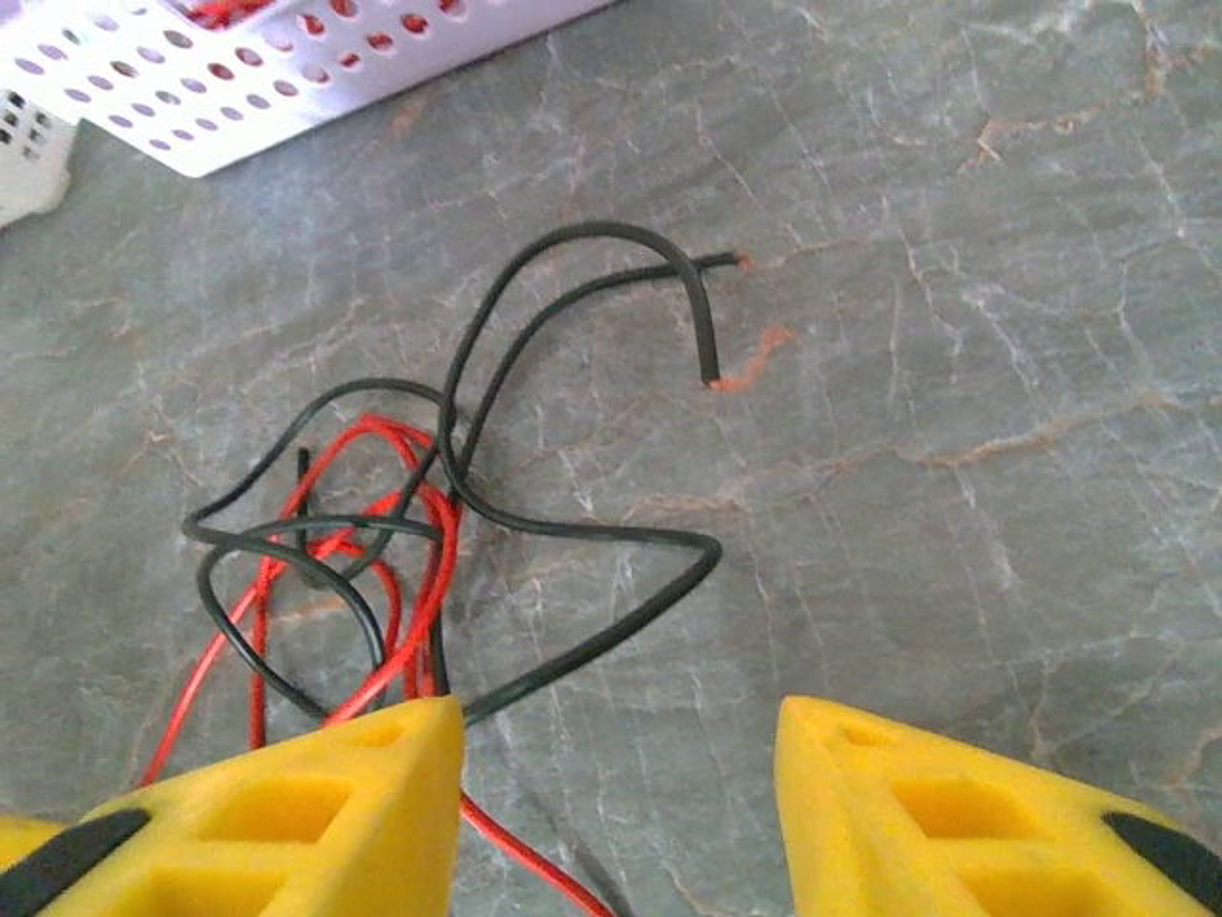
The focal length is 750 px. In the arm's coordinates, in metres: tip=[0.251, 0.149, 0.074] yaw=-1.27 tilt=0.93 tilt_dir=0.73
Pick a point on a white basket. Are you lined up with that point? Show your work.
White basket: pixel (197, 96)
Spot straight below the gripper: (776, 732)
Error right in the picture ~ -0.181 m
Error up in the picture ~ 0.213 m
Picture right, in the arm's axes = (cos(yaw), sin(yaw)) = (cos(-1.27), sin(-1.27)) = (0.296, -0.955)
Picture up, in the arm's axes = (-sin(yaw), cos(yaw)) = (0.955, 0.296)
Move = error right * picture right + error up * picture up = -0.181 * (0.296, -0.955) + 0.213 * (0.955, 0.296) = (0.150, 0.236) m
New position = tip + move = (0.251, 0.149) + (0.150, 0.236) = (0.401, 0.385) m
Distance to move = sqrt(0.150**2 + 0.236**2) = 0.280 m
Lined up (within 0.02 m)? 0.280 >= 0.02, so no
